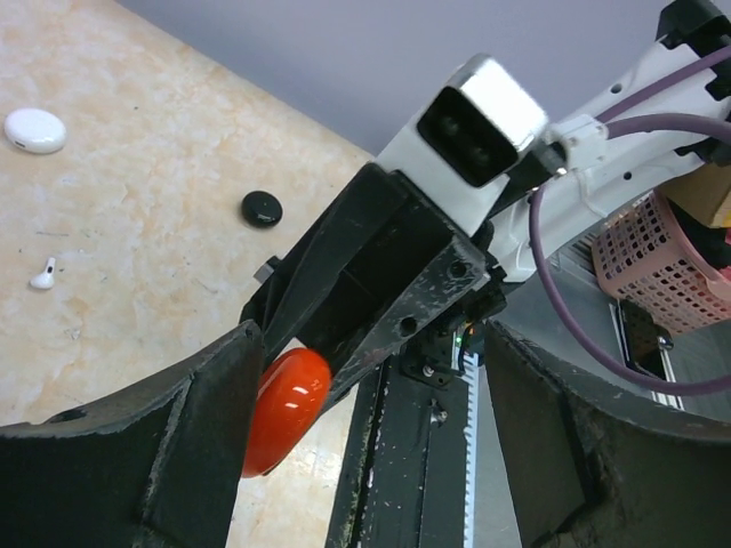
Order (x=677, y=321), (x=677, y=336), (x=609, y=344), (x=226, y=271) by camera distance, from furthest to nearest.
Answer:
1. (x=677, y=336)
2. (x=677, y=321)
3. (x=609, y=344)
4. (x=226, y=271)

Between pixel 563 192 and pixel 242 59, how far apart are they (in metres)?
0.543

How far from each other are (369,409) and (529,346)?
39.0 cm

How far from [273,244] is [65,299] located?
21.6cm

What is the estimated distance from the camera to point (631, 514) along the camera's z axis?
0.065 metres

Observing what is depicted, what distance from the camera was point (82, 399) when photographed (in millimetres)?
352

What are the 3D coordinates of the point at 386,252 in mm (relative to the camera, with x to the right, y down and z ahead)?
(7, -10, 207)

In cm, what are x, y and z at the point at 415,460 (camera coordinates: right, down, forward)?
(4.6, 19.6, 47.0)

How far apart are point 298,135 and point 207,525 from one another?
618 mm

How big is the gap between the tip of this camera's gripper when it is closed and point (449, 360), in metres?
0.428

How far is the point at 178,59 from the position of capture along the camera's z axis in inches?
23.95

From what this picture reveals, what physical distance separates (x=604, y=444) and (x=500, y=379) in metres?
0.057

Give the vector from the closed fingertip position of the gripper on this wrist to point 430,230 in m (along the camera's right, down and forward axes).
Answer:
(0.025, -0.039, 0.051)

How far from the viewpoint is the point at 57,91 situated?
0.486m

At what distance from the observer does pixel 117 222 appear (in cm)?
44.2

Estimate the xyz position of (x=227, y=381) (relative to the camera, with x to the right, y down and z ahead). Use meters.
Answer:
(-0.037, 0.027, 0.113)

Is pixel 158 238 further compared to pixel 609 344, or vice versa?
pixel 609 344

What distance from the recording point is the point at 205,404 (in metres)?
0.099

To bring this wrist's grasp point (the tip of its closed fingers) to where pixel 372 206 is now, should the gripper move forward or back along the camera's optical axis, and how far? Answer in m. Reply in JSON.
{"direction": "forward", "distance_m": 0.038}

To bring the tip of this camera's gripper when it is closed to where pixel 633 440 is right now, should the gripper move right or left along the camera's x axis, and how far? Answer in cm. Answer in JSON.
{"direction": "right", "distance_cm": 3.6}

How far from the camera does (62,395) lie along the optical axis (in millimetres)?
345

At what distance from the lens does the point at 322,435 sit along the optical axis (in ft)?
1.433

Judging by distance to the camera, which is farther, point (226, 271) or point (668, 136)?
point (226, 271)

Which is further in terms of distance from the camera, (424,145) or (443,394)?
(443,394)

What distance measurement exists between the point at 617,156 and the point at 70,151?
509mm

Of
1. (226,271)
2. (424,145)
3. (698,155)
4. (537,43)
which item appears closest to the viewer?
(424,145)

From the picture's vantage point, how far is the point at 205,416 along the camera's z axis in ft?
0.324
